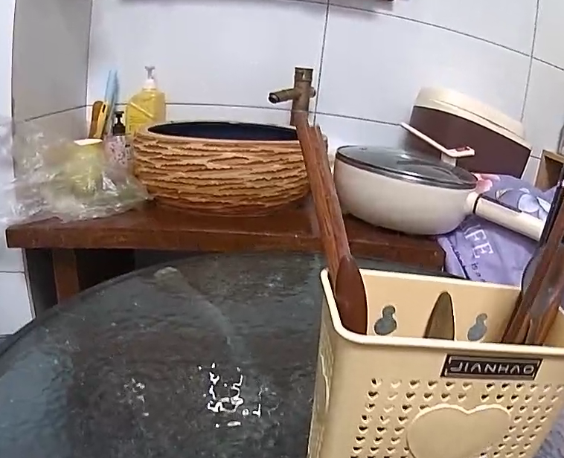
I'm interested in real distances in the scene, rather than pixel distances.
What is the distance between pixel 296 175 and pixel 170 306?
39.4 centimetres

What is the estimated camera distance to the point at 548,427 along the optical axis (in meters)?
0.20

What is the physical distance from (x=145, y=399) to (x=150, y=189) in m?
0.54

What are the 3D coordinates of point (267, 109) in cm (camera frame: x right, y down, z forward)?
(-3.6, -31.0, 115.2)

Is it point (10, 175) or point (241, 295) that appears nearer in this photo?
point (241, 295)

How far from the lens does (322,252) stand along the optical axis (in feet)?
2.51

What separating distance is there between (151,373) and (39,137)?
59.1 centimetres

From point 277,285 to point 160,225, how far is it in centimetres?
28.0

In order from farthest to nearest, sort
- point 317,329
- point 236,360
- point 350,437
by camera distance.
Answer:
point 317,329 → point 236,360 → point 350,437

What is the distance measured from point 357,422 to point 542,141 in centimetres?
131.5

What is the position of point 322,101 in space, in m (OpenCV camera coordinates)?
(0.103, -0.335, 1.155)

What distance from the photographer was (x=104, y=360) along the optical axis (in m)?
0.40

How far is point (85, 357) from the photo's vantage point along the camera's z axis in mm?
396

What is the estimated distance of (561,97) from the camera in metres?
1.16

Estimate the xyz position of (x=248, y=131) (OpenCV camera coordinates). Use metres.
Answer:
(-0.078, -0.237, 1.080)

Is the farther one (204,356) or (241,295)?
(241,295)

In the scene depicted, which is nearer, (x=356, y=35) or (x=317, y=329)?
(x=317, y=329)

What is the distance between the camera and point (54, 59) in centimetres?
86.5

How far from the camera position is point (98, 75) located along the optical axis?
1.08m

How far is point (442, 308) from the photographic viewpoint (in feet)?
0.78

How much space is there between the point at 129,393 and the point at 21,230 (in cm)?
52.1

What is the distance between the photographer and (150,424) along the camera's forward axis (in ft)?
1.05

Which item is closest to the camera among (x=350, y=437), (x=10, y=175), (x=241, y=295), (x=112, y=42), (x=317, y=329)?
(x=350, y=437)
